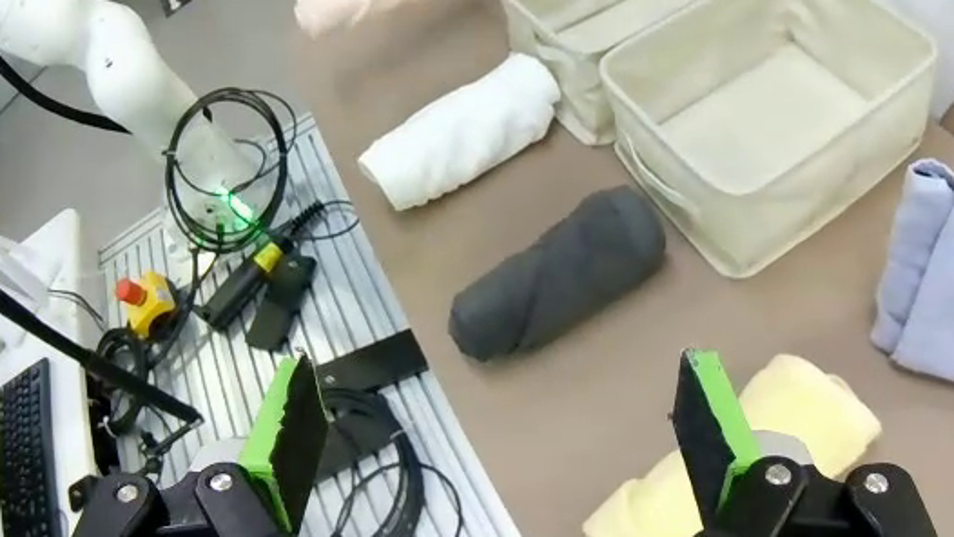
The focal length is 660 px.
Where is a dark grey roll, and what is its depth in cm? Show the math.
Location: (595, 258)
Edges: (463, 353), (653, 211)
Size in pixels = √((653 − 463)² + (353 − 211)²) = 237 px
Actual size ≈ 21.3 cm
Distance from the camera = focal length × actual size / size in pixels = 660 × 21.3 / 237 = 59.3 cm
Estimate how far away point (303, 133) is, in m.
1.121
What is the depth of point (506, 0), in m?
0.740
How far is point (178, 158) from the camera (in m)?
0.882
